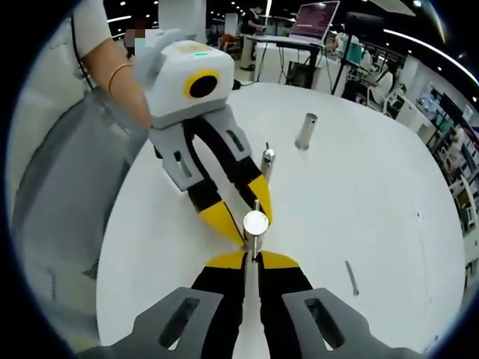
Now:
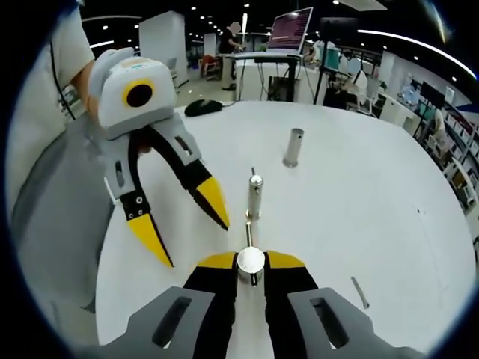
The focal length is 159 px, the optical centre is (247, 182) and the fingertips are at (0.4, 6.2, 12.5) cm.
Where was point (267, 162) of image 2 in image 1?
[280, 141]
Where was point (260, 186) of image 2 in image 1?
[272, 159]
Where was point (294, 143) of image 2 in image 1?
[307, 126]
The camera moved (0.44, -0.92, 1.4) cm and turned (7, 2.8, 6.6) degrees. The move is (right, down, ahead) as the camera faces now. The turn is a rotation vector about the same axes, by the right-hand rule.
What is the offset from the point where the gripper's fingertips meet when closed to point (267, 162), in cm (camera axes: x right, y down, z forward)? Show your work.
Same point in image 1: (280, 141)
Lens distortion: small
With the camera's turn undone = (280, 141) rotated by (-7, -2.8, -6.6) degrees = (268, 158)
Shift in y = 158 - 162 = -4 px, too small to triangulate
Depth ≈ 26.5 cm
Right of the camera = (x - centre x) · depth / focal length = (267 - 247) · 26.5 / 159 = 3.3 cm
Down from the camera = (y - centre y) · depth / focal length = (162 - 182) · 26.5 / 159 = -3.3 cm
From the fingertips = (right, down, depth) - fingertips = (3.3, -3.3, 26.5) - (0.4, 6.2, 12.5) = (2.9, -9.5, 14.0) cm
Between the fingers? no
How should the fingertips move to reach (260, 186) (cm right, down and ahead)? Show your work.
Same point in image 1: (272, 159)
Lens distortion: small
With the camera's turn undone = (272, 159) rotated by (-7, -2.8, -6.6) degrees = (262, 176)
Shift in y = 176 - 186 = -10 px
Pixels from centre = 176 - 182 = -6 px
Depth = (focal length · move down - pixels from centre · move ahead) / shift = (159 · (-0.92) - (-6) · 1.4) / (-10) = (-146.28 - (-8.4)) / (-10) = -137.88 / (-10) = 13.8 cm
Right of the camera = (x - centre x) · depth / focal length = (260 - 247) · 13.8 / 159 = 1.1 cm
Down from the camera = (y - centre y) · depth / focal length = (186 - 182) · 13.8 / 159 = 0.3 cm
From the fingertips = (right, down, depth) - fingertips = (1.1, 0.3, 13.8) - (0.4, 6.2, 12.5) = (0.7, -5.9, 1.3) cm
Between the fingers? no
